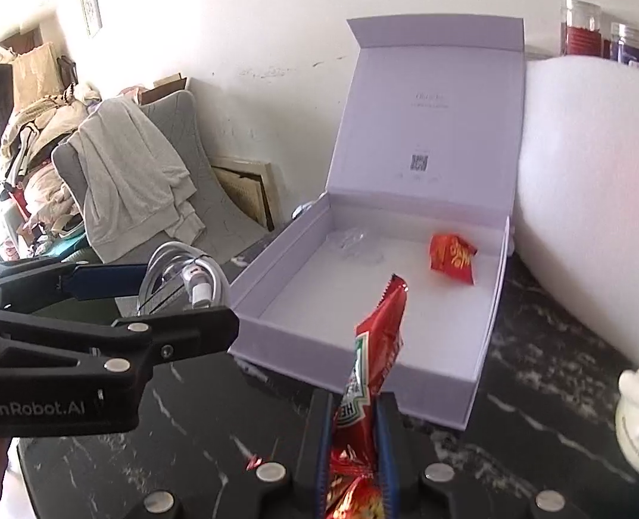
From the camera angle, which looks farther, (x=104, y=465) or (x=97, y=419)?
(x=104, y=465)

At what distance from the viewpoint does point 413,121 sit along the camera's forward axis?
406 millimetres

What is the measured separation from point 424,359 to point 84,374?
26.7 centimetres

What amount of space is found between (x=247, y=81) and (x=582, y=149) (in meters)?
0.86

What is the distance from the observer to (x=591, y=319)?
0.882 feet

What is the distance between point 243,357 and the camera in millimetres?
326

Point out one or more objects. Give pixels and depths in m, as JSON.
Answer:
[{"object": "packet", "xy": [374, 351], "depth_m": 0.116}, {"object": "box", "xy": [353, 305], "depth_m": 0.357}]

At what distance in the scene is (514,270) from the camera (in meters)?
0.36

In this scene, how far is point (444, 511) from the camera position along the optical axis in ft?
0.19

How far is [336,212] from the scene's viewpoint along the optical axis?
1.505ft

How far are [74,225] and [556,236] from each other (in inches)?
77.26

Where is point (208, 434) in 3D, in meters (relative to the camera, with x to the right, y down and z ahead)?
(-0.094, 0.139, 0.264)

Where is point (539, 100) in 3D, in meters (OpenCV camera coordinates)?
(0.230, -0.181, 0.318)

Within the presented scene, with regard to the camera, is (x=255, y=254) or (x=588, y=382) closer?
(x=588, y=382)

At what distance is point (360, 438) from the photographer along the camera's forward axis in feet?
0.33

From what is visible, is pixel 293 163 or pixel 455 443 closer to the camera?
pixel 455 443

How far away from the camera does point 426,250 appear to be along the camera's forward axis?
40.8 cm

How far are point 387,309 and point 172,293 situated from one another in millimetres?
125
